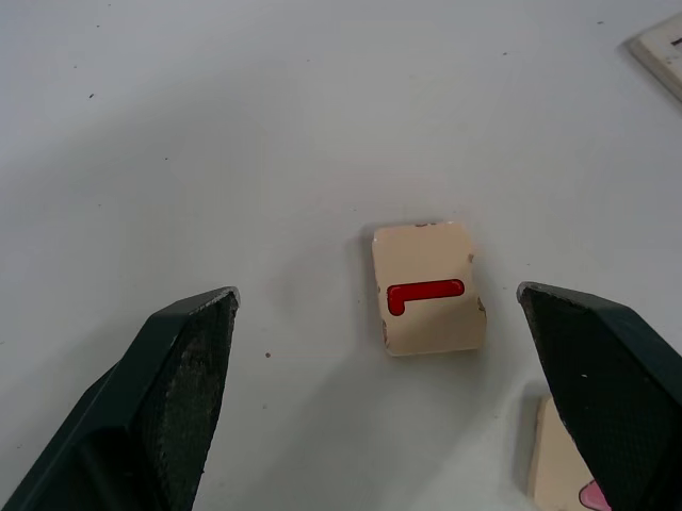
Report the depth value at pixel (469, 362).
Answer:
10.7 centimetres
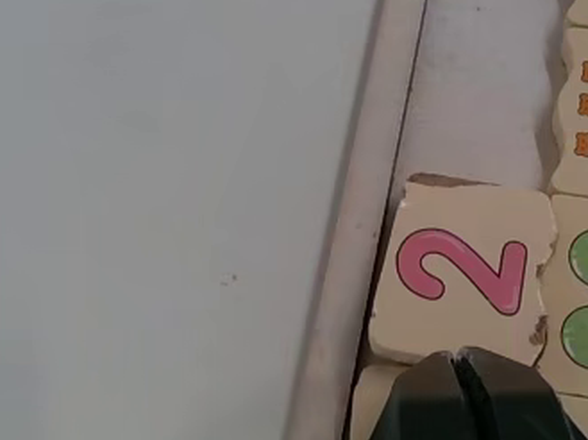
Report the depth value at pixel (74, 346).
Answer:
12.4 centimetres
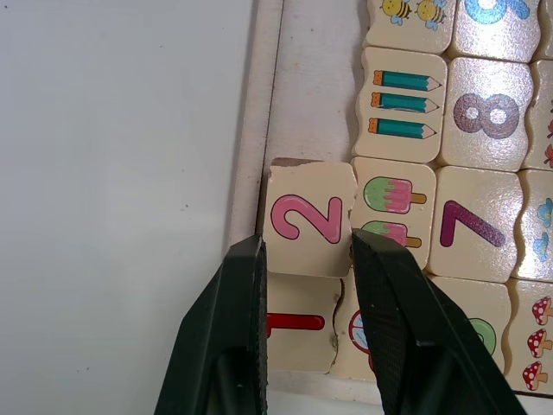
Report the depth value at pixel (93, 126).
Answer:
11.1 centimetres
